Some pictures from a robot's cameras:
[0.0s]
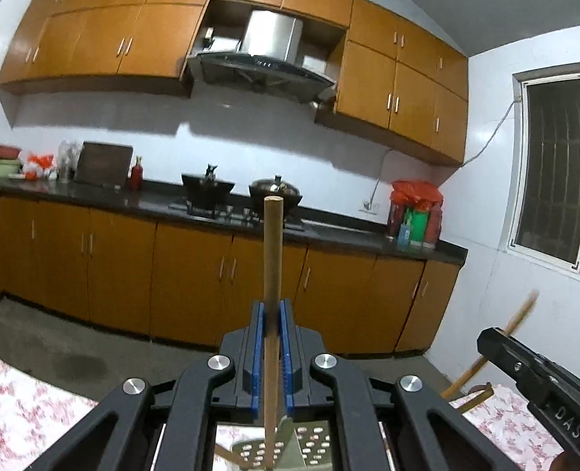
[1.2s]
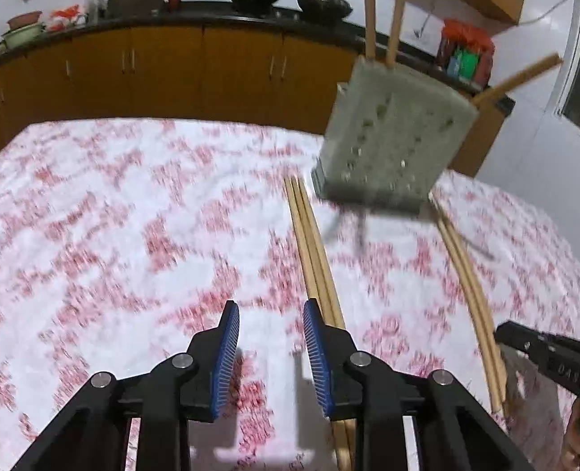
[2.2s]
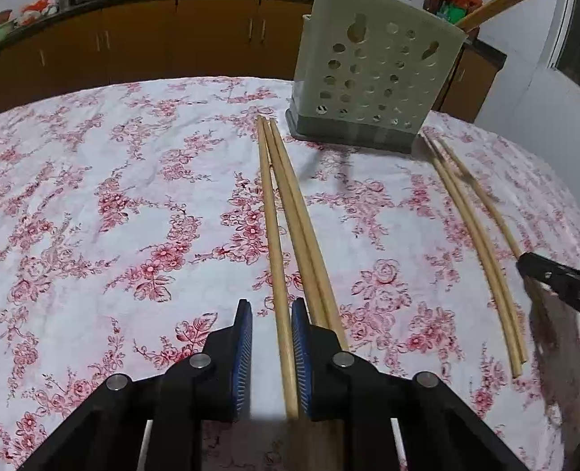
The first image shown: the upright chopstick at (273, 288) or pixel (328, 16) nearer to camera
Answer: The upright chopstick at (273, 288)
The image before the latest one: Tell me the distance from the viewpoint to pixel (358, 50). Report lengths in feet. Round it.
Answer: Approx. 4 feet
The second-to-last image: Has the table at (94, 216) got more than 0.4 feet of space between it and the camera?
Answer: Yes
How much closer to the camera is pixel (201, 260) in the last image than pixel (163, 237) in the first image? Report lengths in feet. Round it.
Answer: 4 feet
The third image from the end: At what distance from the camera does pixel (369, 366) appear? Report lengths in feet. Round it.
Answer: Approx. 5 feet
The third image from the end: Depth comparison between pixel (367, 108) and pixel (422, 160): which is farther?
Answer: Pixel (422, 160)
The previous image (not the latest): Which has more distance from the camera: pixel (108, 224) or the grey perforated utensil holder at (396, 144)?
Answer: The grey perforated utensil holder at (396, 144)
